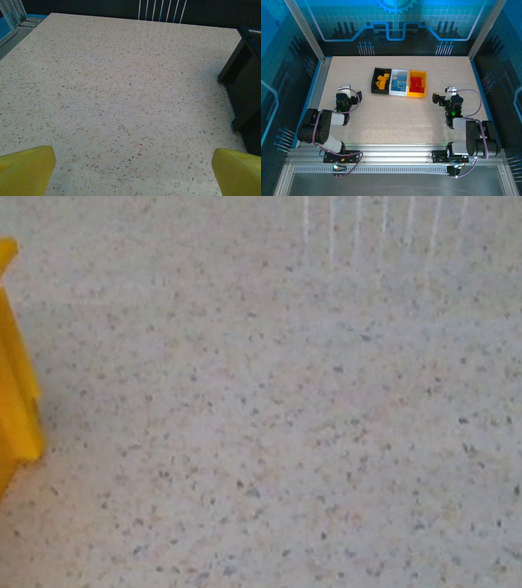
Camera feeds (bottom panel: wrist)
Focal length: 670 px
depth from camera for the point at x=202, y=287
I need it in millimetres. The point at x=202, y=287 sits about 361 mm away.
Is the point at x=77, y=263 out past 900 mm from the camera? Nope.
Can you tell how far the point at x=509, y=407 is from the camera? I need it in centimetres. The depth is 28 cm.
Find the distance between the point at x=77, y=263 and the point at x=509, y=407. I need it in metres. I get 0.25 m.
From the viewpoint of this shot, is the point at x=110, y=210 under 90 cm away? Yep.
